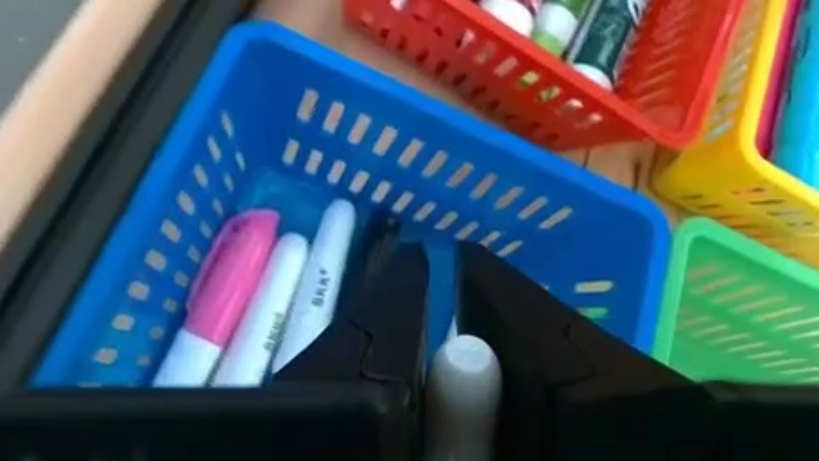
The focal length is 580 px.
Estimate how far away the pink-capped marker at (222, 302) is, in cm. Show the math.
Real size ~ 1.4 cm
Endpoints: (194, 289), (243, 312)
Size in pixels = sqrt((243 - 194)**2 + (312 - 289)**2) = 54 px
Distance = focal length * real size / size in pixels = 580 * 1.4 / 54 = 15.0 cm
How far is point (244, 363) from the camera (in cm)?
14.7
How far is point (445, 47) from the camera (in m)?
0.168
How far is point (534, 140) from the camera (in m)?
0.194
